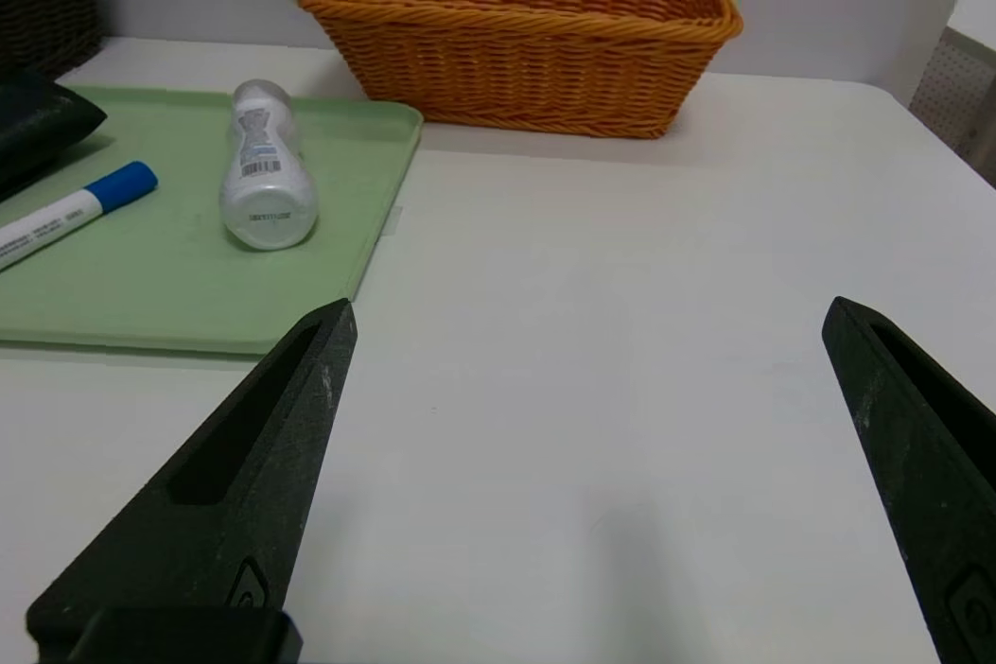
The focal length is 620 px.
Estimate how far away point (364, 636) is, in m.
0.180
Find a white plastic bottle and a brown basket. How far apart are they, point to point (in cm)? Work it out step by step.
White plastic bottle: at (267, 197), depth ≈ 29.9 cm
Brown basket: at (582, 67), depth ≈ 40.7 cm
Gap across the image ≈ 19.7 cm
Depth gap = 40.7 - 29.9 = 10.8 cm
Total distance = √(gap across the image² + depth gap²) = √(19.7² + 10.8²) = 22.5 cm
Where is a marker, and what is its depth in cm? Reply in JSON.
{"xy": [10, 244], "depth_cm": 29.4}
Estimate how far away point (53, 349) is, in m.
0.261
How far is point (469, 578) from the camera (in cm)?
19.5
